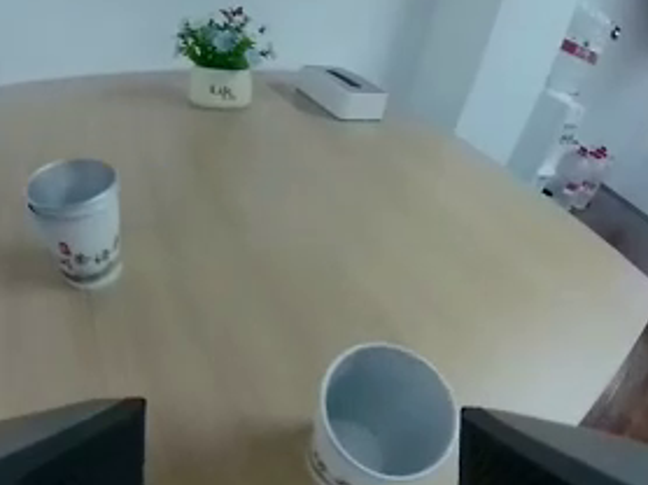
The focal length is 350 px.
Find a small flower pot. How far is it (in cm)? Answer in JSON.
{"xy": [213, 87], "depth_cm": 61.4}
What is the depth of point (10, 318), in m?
0.251
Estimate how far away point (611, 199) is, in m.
2.797
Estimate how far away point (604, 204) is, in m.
2.638
